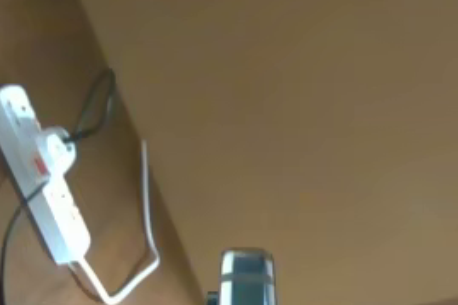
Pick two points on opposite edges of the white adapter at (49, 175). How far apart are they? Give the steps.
Real span ≈ 20.6 cm
Edge pixels: (8, 85), (85, 252)
Span in pixels = √((85 − 8)² + (252 − 85)²) = 184 px
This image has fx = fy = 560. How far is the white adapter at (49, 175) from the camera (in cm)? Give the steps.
Distance = focal length × real span / span in pixels = 560 × 20.6 / 184 = 62.7 cm
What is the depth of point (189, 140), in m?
0.993
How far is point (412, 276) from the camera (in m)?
1.029
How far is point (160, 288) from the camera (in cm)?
90.2
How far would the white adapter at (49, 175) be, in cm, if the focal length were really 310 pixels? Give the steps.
Distance = focal length × real span / span in pixels = 310 × 20.6 / 184 = 34.7 cm
